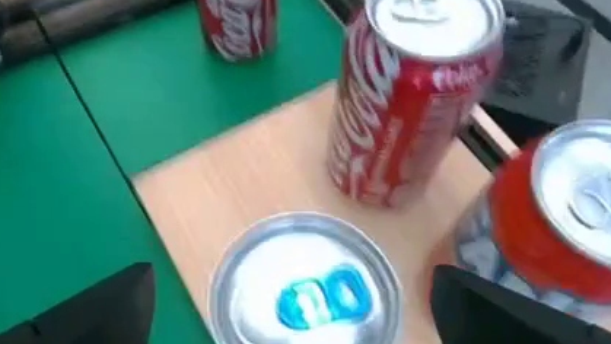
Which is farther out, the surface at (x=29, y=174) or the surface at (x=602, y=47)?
the surface at (x=602, y=47)
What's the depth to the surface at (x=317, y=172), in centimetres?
29.7 centimeters
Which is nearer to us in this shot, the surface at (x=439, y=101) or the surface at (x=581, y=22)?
the surface at (x=439, y=101)
